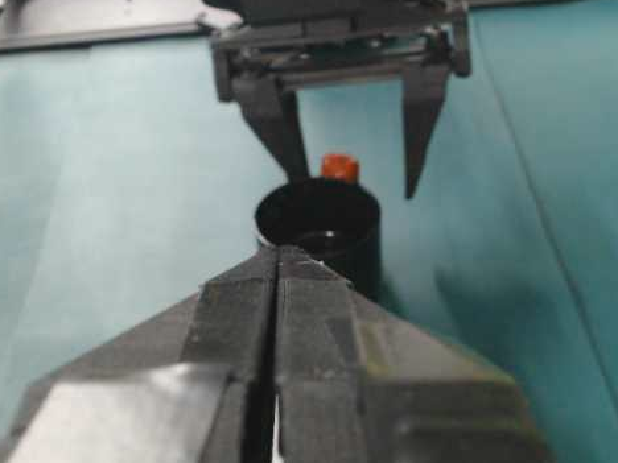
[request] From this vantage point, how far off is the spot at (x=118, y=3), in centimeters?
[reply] The camera is 90.0 cm from the spot at (x=118, y=3).
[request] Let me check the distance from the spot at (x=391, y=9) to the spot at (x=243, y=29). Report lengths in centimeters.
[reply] I'd say 7.9 cm.
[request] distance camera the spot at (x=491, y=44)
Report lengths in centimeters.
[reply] The spot at (x=491, y=44) sits about 76.0 cm away.
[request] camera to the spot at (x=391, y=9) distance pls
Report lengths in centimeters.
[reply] Somewhere near 41.6 cm.
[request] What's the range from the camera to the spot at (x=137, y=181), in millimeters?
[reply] Somewhere near 631 mm.
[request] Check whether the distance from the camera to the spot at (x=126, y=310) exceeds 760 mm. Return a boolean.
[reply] False
